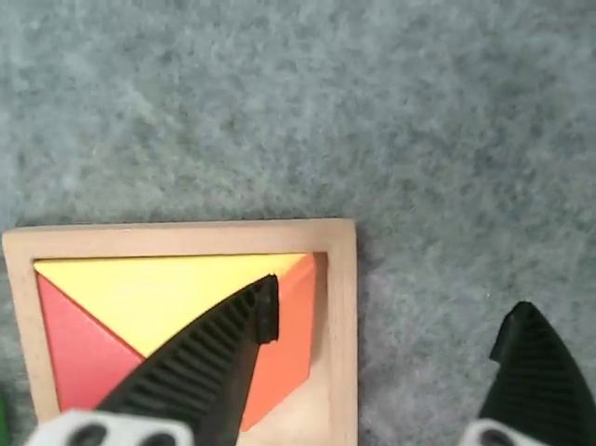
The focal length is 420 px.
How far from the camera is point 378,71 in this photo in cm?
13.9

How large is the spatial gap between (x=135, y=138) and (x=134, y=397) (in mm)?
95

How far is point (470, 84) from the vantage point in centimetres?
13.9

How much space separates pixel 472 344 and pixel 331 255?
0.217 feet

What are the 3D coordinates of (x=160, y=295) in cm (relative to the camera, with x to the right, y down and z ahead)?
(-4.9, 2.6, 15.3)

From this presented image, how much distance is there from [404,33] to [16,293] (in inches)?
6.37

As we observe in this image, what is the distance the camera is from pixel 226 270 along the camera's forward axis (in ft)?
0.488

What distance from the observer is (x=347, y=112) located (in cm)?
14.2

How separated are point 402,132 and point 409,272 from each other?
0.050 meters

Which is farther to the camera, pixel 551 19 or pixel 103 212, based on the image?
pixel 103 212

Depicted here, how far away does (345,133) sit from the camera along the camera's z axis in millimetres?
144

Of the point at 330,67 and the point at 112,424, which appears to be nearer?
the point at 112,424

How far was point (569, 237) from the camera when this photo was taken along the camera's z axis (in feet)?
0.490

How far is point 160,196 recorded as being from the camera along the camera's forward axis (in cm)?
15.3

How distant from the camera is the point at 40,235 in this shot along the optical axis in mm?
149

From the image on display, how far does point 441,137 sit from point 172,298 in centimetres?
10.9

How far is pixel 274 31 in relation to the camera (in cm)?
13.8

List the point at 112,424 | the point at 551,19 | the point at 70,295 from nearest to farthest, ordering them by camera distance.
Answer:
the point at 112,424
the point at 551,19
the point at 70,295

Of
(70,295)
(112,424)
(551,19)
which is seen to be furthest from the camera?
(70,295)

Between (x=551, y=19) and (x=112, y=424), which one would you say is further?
(x=551, y=19)

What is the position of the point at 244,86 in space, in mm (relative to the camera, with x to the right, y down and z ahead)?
(-18, -46, 142)

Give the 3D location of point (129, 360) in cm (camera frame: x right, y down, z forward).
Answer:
(-6.2, 5.1, 15.8)
